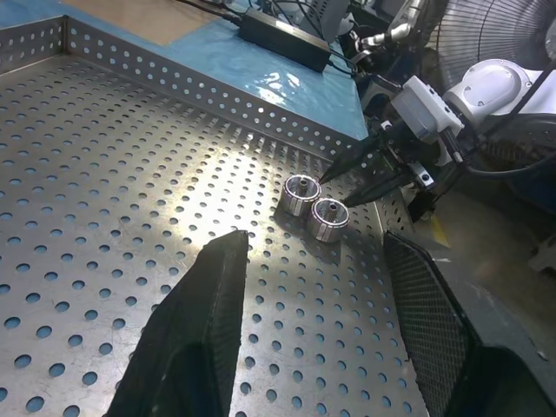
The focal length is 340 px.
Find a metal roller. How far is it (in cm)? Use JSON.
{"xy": [328, 217], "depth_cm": 31.5}
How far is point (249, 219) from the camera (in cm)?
29.0
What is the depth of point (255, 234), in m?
0.280
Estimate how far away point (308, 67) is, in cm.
72.7
